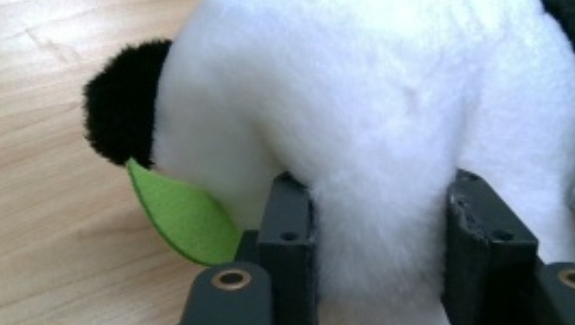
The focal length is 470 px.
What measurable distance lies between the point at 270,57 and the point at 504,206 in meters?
0.05

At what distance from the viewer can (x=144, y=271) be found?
162mm

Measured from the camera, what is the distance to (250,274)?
0.238ft

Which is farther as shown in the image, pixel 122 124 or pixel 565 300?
pixel 122 124

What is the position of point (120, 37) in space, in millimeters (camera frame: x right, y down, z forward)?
(-77, -58, 232)

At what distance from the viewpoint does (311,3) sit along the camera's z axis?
98 millimetres

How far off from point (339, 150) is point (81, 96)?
0.493 ft

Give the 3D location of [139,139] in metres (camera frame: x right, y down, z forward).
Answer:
(-0.041, -0.006, 0.136)

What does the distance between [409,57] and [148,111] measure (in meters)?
0.08

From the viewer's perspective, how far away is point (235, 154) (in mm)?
111

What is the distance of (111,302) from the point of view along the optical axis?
15.3cm

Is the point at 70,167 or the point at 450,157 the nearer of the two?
the point at 450,157

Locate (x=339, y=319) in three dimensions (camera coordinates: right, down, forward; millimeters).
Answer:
(11, 32, 94)

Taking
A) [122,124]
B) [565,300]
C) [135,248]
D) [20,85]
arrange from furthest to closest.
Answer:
[20,85]
[135,248]
[122,124]
[565,300]

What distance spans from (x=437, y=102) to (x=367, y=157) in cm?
1.8

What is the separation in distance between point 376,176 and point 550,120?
46 mm

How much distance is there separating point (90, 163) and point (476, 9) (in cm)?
14.7

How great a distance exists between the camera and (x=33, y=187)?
17.4 cm

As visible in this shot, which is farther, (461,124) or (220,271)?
(461,124)

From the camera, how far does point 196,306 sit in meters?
0.07

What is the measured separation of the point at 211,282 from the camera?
7.1cm

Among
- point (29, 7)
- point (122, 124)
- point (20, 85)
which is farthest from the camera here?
point (29, 7)

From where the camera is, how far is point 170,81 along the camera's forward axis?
0.379 feet
